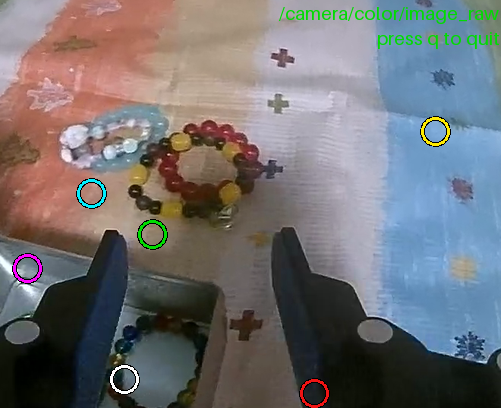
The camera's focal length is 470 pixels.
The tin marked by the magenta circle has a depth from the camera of 0.243 m.
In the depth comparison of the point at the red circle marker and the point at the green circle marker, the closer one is the point at the red circle marker.
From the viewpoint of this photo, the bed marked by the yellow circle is 0.333 m away.
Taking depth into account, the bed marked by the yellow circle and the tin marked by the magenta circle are 0.296 m apart.
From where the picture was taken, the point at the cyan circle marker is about 0.310 m away.
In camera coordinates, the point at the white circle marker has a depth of 0.242 m.
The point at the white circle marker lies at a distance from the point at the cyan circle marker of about 0.132 m.
